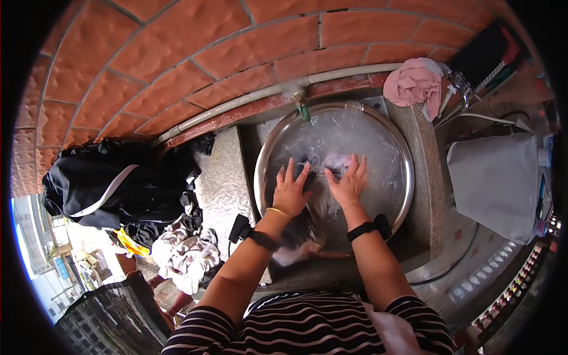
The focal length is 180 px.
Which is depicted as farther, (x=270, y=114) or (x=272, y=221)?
(x=270, y=114)

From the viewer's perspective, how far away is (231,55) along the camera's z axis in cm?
23.7

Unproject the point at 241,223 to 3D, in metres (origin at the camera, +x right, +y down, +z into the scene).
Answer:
(-0.108, 0.109, 0.392)

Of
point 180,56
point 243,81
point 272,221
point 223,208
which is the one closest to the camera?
point 180,56

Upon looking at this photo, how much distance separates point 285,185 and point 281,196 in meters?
0.033

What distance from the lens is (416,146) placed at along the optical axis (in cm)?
42.7

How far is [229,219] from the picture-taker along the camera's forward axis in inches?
20.25

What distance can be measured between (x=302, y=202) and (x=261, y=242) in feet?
0.503

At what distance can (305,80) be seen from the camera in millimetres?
371

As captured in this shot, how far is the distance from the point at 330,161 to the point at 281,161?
14.7cm

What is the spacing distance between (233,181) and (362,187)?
1.239 ft

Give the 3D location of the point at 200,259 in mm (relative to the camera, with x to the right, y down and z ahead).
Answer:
(-274, 262, 473)

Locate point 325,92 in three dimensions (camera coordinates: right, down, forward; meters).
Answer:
(0.086, -0.199, 0.397)

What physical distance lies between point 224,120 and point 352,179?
0.375 meters

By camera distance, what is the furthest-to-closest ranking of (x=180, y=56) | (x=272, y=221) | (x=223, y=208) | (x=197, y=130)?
(x=223, y=208)
(x=197, y=130)
(x=272, y=221)
(x=180, y=56)

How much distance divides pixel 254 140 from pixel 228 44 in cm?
43.2

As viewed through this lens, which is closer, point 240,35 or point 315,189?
point 240,35

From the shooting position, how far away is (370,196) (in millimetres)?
538

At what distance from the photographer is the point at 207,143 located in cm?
52.6

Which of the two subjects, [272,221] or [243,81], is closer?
[243,81]

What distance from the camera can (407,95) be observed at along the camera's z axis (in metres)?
0.326

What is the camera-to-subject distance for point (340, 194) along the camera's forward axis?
47.4cm

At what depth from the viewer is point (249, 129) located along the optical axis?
0.614m
